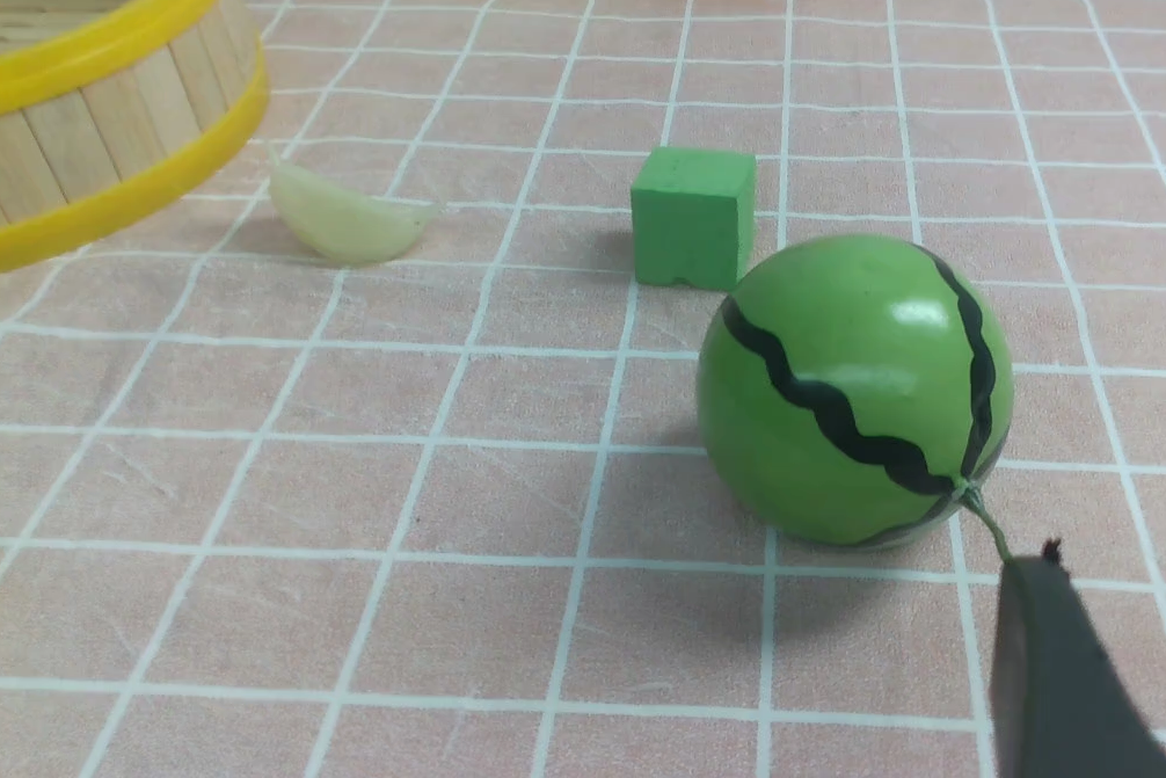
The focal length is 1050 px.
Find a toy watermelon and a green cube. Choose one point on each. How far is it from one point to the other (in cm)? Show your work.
Toy watermelon: at (855, 389), depth ≈ 22.6 cm
Green cube: at (693, 216), depth ≈ 33.0 cm
Difference across the image ≈ 6.6 cm
Depth difference = 33.0 − 22.6 = 10.4 cm
Distance = √(difference across the image² + depth difference²) = √(6.6² + 10.4²) = 12.3 cm
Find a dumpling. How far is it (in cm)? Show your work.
Pixel: (345, 222)
Edge pixels: (330, 260), (352, 190)
Apparent size = √((352 − 330)² + (260 − 190)²) = 73 px
Physical size ≈ 2.5 cm
Distance from the camera = focal length × physical size ÷ apparent size = 1050 × 2.5 ÷ 73 = 36.0 cm
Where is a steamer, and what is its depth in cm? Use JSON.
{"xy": [92, 49], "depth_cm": 34.0}
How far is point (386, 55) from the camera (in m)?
0.470
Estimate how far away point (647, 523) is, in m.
0.277
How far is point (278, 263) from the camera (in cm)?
35.9
